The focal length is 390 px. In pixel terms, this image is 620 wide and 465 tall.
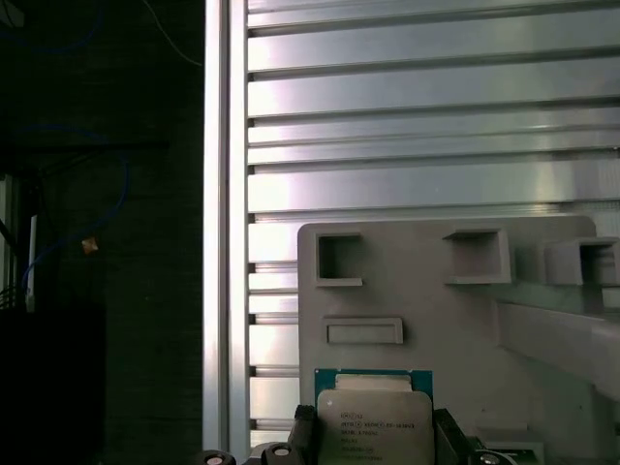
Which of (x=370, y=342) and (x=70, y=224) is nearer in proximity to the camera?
(x=370, y=342)

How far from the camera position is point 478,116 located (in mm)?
295

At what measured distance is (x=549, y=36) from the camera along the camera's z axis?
0.966 ft

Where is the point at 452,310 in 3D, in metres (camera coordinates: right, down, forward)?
(0.106, 0.053, 0.282)

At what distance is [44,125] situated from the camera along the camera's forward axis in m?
1.299

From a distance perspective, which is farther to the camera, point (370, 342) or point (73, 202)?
point (73, 202)

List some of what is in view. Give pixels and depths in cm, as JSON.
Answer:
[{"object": "grey plastic tray", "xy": [426, 321], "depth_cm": 28.3}, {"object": "cpu", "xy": [373, 422], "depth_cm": 13.9}]

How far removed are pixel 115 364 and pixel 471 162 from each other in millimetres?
1261

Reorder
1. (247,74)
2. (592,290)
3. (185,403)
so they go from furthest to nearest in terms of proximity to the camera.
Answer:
(185,403)
(247,74)
(592,290)

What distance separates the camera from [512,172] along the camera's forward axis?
29.1 centimetres

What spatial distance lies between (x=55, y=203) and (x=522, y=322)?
55.97 inches

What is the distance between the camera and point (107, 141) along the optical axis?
1272 millimetres

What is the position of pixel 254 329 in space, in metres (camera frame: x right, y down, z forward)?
(-0.043, 0.072, 0.300)

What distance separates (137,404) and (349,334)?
1169 mm

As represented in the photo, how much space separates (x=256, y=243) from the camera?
1.011 ft

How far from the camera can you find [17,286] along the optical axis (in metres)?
1.155

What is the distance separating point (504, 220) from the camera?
0.934 ft

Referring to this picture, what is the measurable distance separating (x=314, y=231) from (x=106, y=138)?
1.245 meters
